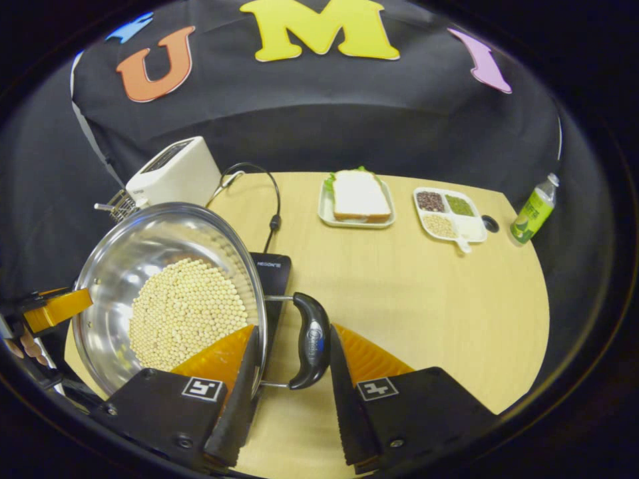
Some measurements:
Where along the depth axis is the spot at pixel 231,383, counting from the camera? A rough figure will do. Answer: Around 3 in.
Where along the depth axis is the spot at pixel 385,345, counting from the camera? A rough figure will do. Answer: Around 10 in.
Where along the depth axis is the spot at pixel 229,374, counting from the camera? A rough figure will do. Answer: Around 3 in.
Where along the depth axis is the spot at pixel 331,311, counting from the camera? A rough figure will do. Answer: Around 12 in.
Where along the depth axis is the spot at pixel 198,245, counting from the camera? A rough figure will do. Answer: Around 9 in.
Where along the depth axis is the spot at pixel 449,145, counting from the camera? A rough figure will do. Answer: Around 21 in.
